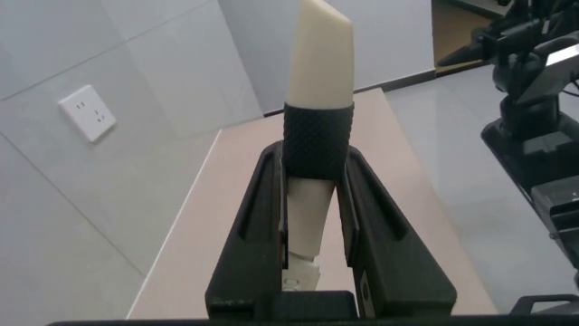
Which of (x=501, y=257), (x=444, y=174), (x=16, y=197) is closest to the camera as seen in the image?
(x=16, y=197)

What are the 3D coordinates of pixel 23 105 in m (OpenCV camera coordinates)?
(-0.416, -0.100, 0.455)

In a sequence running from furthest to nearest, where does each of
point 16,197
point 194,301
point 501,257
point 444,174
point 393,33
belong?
point 393,33, point 444,174, point 501,257, point 194,301, point 16,197

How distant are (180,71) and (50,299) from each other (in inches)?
28.23

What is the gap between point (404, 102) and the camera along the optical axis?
2.389 m

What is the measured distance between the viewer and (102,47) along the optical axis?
0.635 meters

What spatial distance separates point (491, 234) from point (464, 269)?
1.091 metres

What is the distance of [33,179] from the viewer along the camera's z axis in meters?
0.447

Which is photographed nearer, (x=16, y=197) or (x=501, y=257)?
(x=16, y=197)

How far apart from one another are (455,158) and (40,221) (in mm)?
1889

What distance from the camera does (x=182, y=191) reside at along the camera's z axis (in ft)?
2.690

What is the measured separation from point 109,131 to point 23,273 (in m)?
0.298

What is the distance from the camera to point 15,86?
44.9 centimetres

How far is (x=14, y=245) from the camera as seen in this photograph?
0.408m

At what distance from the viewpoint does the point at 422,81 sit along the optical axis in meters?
2.518

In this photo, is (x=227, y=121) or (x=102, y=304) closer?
(x=102, y=304)

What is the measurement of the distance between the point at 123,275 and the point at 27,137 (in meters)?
0.296

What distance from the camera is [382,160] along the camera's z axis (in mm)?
710

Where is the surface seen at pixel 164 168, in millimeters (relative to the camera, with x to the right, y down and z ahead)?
(-325, -1, 766)

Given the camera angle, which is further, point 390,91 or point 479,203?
point 390,91

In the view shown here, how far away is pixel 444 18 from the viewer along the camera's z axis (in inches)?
138.86

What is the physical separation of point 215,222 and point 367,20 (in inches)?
82.33

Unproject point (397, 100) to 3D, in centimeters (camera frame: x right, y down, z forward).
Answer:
(90.9, -57.7, 245.4)
